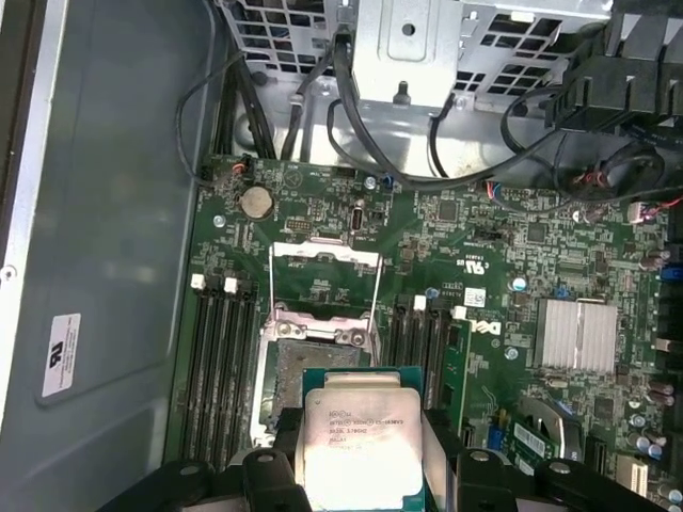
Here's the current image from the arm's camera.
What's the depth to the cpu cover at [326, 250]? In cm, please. 27.1
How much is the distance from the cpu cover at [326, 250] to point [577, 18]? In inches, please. 7.1
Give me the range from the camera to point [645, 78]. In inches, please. 7.9
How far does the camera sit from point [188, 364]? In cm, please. 26.7
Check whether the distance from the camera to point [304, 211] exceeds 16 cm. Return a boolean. True
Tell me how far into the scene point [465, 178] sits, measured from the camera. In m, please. 0.266
